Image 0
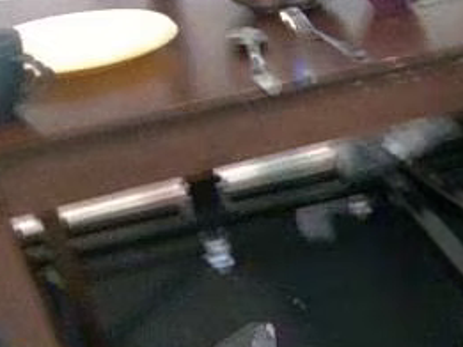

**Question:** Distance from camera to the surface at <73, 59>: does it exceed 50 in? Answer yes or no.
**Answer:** No.

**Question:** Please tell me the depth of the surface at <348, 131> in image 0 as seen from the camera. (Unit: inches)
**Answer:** The distance from the camera to the surface at <348, 131> in image 0 is 27.5 in.

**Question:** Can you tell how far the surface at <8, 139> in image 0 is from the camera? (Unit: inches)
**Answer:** The surface at <8, 139> in image 0 sits 24.8 in from the camera.

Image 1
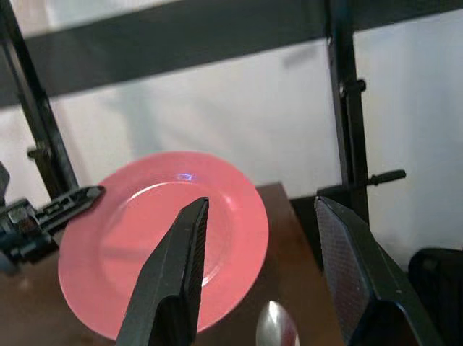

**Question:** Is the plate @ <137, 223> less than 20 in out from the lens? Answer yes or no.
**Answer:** Yes.

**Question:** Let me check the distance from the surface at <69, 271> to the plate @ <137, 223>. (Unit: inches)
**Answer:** The estimated distance from the plate @ <137, 223> to the surface at <69, 271> is 2.9 in.

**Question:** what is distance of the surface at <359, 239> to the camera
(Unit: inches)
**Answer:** The picture puts the surface at <359, 239> at a depth of 3.2 in.

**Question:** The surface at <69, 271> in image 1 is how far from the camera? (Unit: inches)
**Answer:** From the lens, the surface at <69, 271> in image 1 is about 10.9 in away.

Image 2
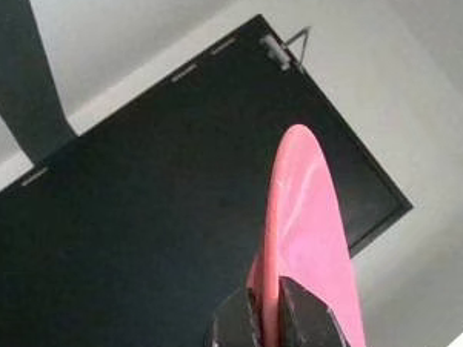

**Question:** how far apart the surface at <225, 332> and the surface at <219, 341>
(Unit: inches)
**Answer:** The distance of the surface at <225, 332> from the surface at <219, 341> is about 0.1 in.

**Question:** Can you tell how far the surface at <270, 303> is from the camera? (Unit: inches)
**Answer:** Judging by eye, the surface at <270, 303> is 3.9 in from the camera.

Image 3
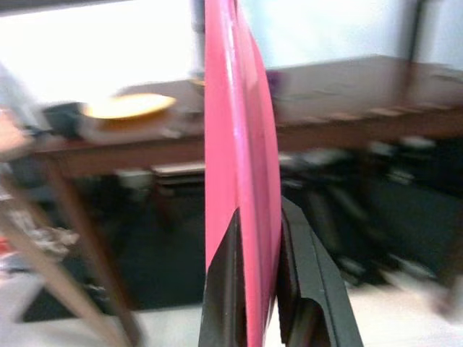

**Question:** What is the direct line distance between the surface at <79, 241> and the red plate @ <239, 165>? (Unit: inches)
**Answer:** Measured in 3D, the distance from the surface at <79, 241> to the red plate @ <239, 165> is 30.0 in.

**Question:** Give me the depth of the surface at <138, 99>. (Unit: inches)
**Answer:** Judging by eye, the surface at <138, 99> is 33.0 in from the camera.

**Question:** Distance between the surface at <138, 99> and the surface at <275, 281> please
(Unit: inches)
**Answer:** The distance from the surface at <138, 99> to the surface at <275, 281> is 33.2 in.

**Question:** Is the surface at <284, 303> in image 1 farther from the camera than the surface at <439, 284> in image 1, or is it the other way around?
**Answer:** Between the surface at <284, 303> in image 1 and the surface at <439, 284> in image 1, the object deeper in the scene is the surface at <439, 284> in image 1.

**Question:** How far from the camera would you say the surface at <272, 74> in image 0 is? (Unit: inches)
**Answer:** Measured from the camera, the surface at <272, 74> in image 0 is 27.1 in away.

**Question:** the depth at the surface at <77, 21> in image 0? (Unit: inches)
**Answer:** The picture puts the surface at <77, 21> in image 0 at a depth of 35.5 in.

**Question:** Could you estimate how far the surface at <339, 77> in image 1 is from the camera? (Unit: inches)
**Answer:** Looking through the camera, the surface at <339, 77> in image 1 is about 29.0 in away.

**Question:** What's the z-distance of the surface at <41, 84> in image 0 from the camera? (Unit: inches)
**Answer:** The estimated depth of the surface at <41, 84> in image 0 from the camera is 29.1 in.

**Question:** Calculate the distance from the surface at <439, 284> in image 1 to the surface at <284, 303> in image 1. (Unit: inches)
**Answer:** Going straight from the surface at <439, 284> in image 1 to the surface at <284, 303> in image 1 covers 27.7 in.

